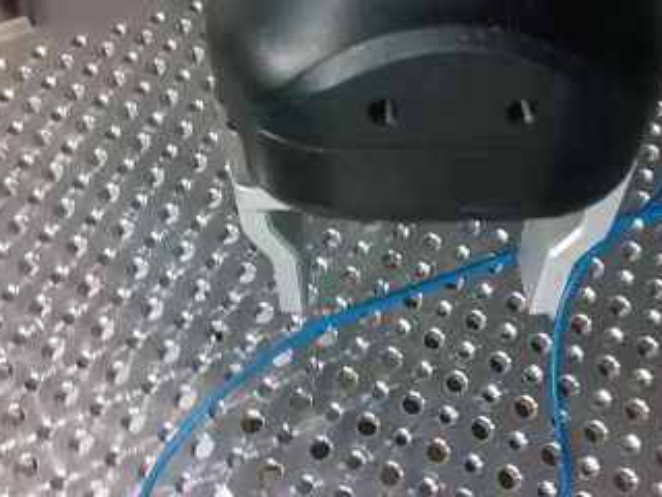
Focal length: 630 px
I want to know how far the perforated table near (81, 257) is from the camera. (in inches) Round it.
11
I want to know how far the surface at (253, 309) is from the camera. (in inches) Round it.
10
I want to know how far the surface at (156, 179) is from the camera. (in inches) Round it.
12
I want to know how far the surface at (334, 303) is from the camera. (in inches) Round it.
10
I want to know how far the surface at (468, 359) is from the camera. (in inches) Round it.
10
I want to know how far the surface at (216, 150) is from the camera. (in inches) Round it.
12
